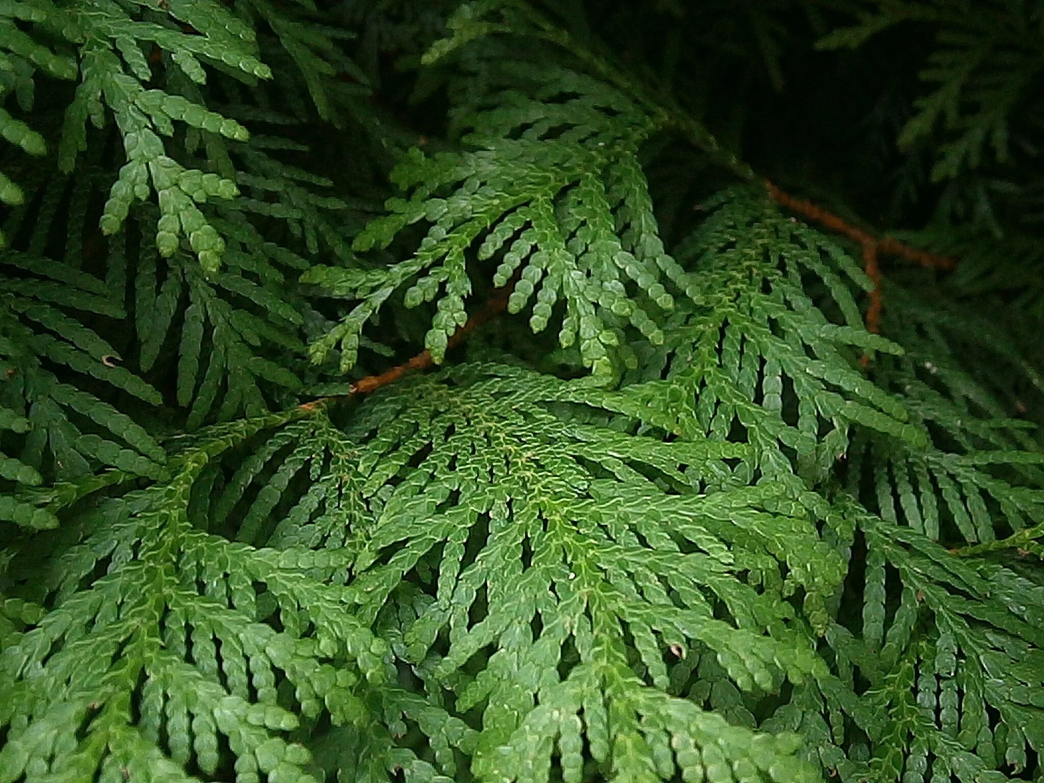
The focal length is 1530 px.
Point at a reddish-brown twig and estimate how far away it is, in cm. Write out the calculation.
Pixel: (424, 355)
Opposite edges: (303, 409), (514, 284)
Apparent span = √((514 - 303)² + (409 - 284)²) = 245 px
Actual span ≈ 3.8 cm
Depth = focal length × actual span / apparent span = 1530 × 3.8 / 245 = 23.7 cm
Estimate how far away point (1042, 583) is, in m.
0.224
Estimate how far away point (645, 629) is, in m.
0.191
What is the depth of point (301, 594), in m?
0.197
